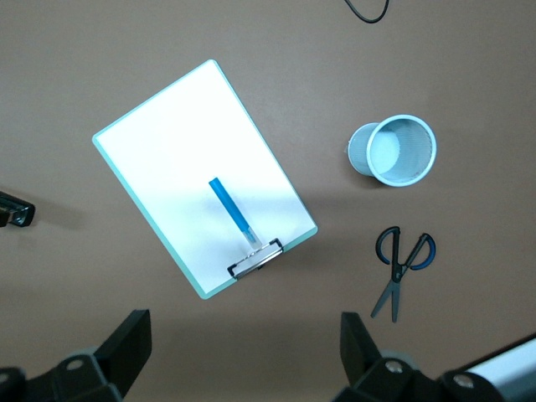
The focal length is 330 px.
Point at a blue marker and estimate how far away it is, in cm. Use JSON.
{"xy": [214, 183], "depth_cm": 49.0}
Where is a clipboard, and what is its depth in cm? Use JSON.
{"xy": [193, 134], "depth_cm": 49.2}
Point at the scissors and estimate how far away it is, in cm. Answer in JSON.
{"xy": [399, 268], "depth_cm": 52.8}
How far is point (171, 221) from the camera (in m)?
0.509
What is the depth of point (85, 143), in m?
0.491
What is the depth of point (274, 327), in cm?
54.1
